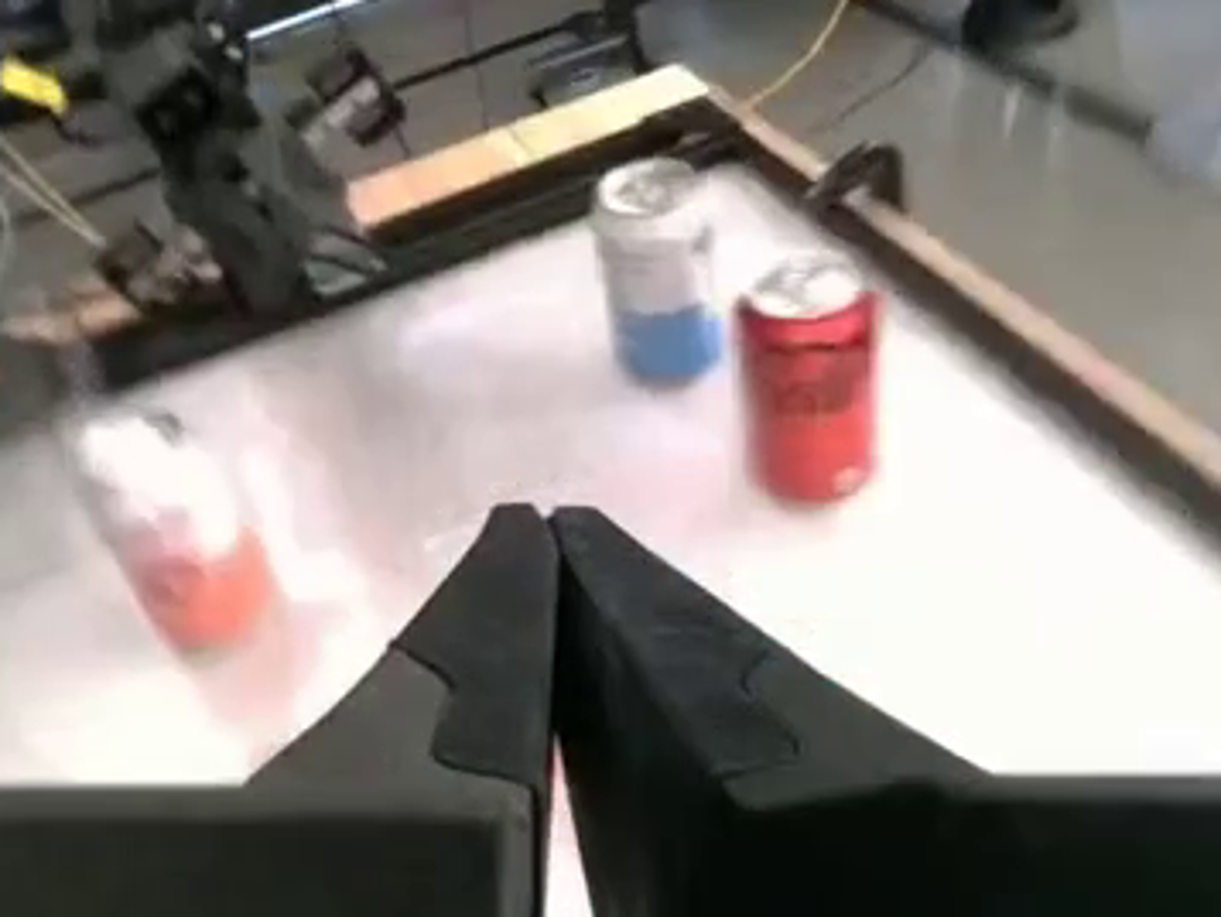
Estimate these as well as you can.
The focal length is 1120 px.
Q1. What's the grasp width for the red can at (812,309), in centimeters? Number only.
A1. 5.9

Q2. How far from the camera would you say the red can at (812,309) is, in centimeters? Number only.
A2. 50.0

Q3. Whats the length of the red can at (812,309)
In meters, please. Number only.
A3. 0.125

